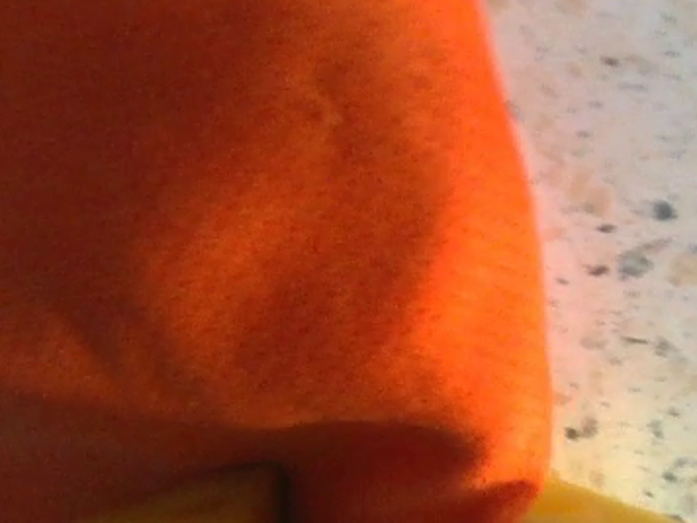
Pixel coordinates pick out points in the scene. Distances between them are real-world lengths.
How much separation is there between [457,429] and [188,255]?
0.105 feet

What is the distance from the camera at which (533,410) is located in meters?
0.080

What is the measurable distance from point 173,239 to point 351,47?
2.6 centimetres

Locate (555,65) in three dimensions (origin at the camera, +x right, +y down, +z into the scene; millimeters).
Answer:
(19, -18, 70)

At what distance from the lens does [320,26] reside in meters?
0.067

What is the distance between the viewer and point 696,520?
0.299ft

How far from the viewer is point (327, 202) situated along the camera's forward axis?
0.241ft

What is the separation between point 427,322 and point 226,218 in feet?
0.073

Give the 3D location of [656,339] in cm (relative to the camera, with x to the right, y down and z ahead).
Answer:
(3.3, 0.8, 8.1)

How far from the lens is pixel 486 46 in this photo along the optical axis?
0.228 ft

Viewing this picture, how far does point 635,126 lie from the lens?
0.235 ft

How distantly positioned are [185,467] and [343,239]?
0.034m

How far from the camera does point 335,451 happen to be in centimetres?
8.3

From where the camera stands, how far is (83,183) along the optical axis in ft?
0.250

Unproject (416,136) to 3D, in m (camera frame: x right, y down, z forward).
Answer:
(0.006, -0.012, 0.071)

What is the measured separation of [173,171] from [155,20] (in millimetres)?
14

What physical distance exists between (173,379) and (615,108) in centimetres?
5.2

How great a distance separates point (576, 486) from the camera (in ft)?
0.273
